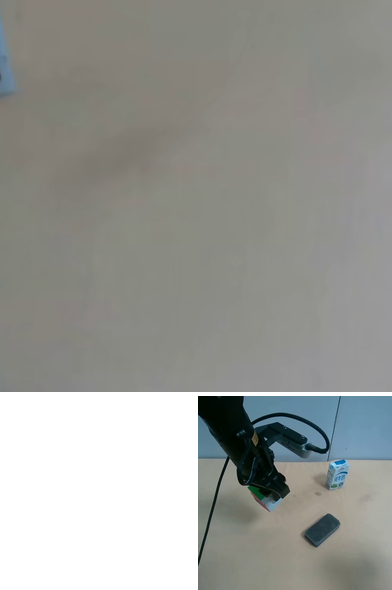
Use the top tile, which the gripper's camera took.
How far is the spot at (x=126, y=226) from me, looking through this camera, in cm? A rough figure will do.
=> 46 cm.
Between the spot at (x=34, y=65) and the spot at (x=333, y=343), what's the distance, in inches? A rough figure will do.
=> 11 in.
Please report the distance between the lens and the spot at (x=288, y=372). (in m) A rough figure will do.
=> 0.40 m.
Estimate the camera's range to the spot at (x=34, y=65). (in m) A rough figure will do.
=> 0.54 m.
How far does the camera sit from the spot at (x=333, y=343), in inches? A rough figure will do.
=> 16 in.
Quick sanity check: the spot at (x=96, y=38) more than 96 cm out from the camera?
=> No.
